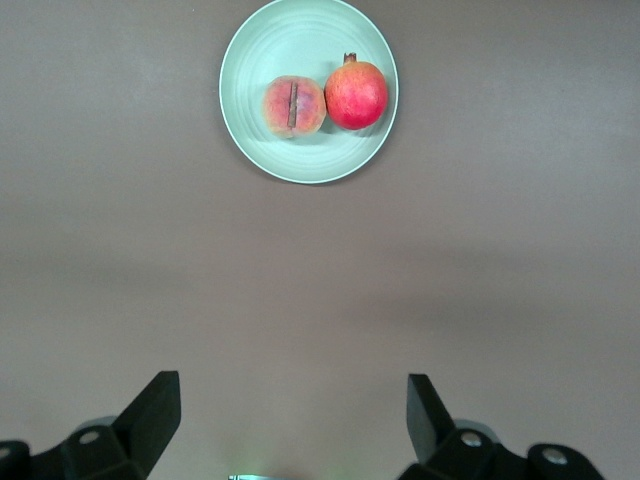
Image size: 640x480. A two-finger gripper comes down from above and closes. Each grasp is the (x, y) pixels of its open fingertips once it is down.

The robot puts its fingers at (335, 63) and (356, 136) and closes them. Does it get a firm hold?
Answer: Yes

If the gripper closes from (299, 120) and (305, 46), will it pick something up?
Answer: No

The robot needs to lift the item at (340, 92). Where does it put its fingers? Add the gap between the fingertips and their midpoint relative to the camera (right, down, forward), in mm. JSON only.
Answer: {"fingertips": [[315, 142], [321, 69]], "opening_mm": 86, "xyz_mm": [-5, -166, 477]}

